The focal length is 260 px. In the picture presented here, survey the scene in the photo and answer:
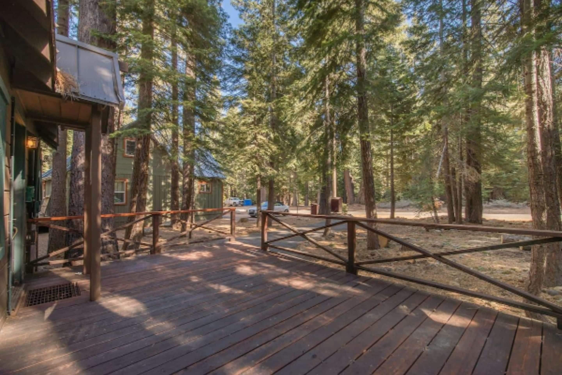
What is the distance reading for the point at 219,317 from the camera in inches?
102

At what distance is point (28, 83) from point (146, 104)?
14.2 ft

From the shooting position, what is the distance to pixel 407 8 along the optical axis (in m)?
6.75

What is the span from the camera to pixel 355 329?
2.36m

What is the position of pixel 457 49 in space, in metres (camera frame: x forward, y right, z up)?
(5.03, 3.43, 2.68)

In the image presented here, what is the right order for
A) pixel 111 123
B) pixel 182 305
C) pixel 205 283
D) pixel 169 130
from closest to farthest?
pixel 182 305
pixel 205 283
pixel 111 123
pixel 169 130

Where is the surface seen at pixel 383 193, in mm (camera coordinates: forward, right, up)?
(25219, 10012, -560)

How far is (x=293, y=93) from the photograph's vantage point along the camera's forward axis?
377 inches

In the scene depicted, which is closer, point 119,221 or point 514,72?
point 514,72

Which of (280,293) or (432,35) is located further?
(432,35)

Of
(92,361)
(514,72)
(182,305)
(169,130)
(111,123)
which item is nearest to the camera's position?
(92,361)

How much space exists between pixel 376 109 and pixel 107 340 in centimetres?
845

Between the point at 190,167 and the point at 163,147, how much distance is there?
251cm

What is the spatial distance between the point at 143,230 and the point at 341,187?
25677 mm

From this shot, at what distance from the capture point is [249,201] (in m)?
38.8

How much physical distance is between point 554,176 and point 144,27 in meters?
9.14

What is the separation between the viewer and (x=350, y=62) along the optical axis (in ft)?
24.2

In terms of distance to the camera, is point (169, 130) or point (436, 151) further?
point (436, 151)

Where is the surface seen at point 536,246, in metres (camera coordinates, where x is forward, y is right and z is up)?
(3.79, 3.73, -0.87)

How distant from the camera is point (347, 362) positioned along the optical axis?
1.90 m

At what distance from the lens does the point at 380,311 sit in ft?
9.02

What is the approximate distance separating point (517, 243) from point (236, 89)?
12095 mm

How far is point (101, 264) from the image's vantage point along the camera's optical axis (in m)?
4.43
